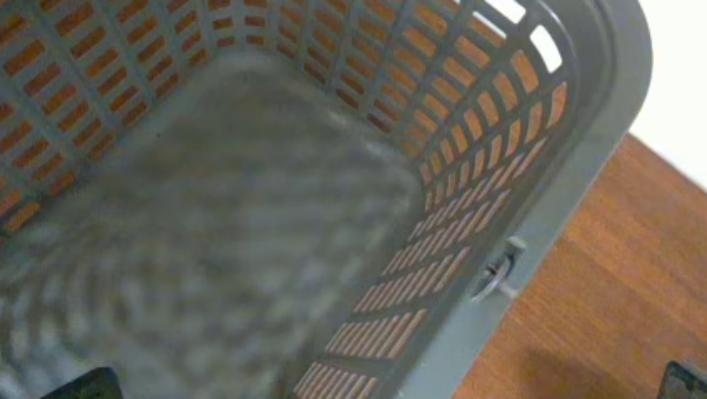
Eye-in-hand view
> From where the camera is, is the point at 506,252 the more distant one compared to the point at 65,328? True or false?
false
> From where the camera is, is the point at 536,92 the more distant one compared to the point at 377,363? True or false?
true
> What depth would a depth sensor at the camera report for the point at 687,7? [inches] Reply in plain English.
Roughly 17.2 in from the viewpoint.
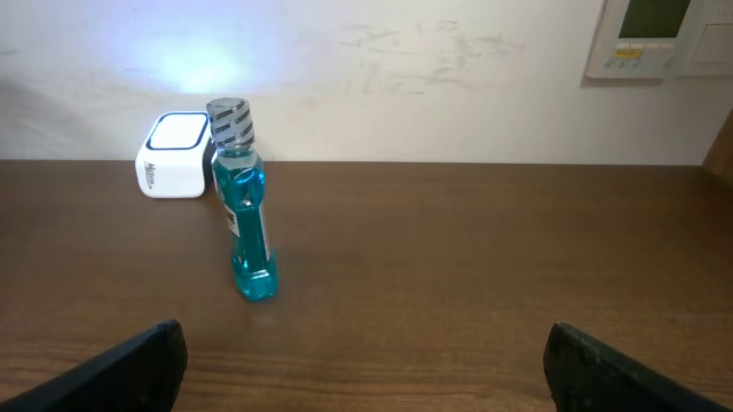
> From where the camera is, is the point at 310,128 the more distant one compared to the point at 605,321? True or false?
true
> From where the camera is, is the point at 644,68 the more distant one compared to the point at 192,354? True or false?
true
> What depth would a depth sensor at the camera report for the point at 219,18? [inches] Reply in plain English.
Roughly 20.8 in from the viewpoint.
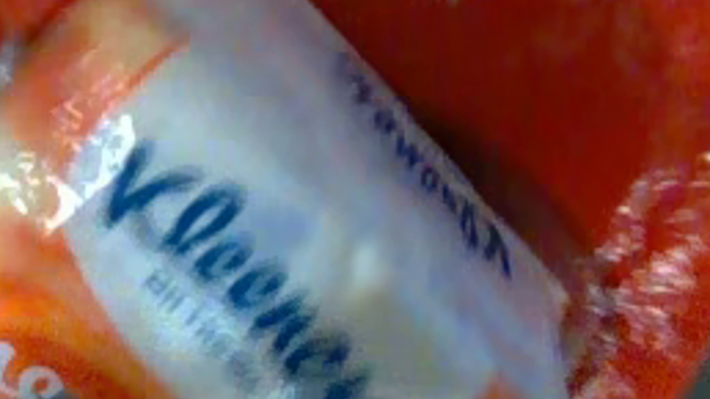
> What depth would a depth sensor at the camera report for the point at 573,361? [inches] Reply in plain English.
Roughly 3.7 in from the viewpoint.
